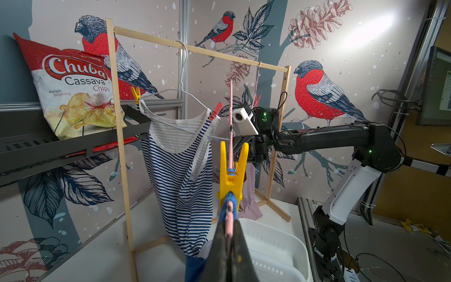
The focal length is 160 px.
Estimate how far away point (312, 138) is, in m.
0.45
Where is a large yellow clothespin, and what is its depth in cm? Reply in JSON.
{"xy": [235, 185], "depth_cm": 10.8}
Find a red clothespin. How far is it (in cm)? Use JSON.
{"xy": [213, 115], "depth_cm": 45.4}
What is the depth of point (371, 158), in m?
0.42
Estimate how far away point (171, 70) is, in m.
0.83
